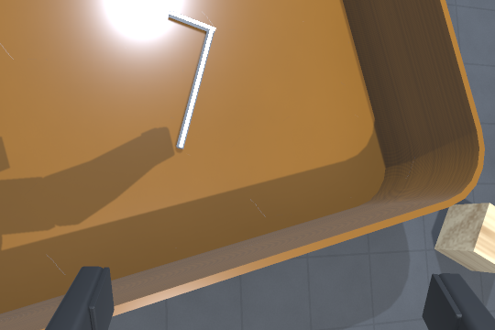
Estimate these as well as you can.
Query: In the tool frame, what's the up-or-down component of the offset to the hex key from the tool axis?
Result: up: 8 mm
Query: Gripper fingertips — closer to the bin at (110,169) or the block?
Result: the bin
Query: Left of the end effector or right of it, where's the hex key?
Result: left
